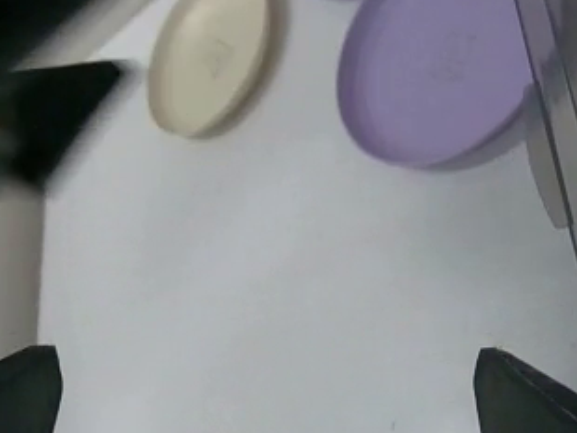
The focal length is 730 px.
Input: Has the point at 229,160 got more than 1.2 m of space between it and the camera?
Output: no
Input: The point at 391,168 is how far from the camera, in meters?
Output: roughly 0.593 m
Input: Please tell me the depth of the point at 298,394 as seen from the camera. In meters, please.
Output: roughly 0.598 m
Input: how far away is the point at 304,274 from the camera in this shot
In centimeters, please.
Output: roughly 63.1 cm
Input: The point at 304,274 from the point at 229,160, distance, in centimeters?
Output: roughly 17.4 cm
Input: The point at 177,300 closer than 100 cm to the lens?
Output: yes
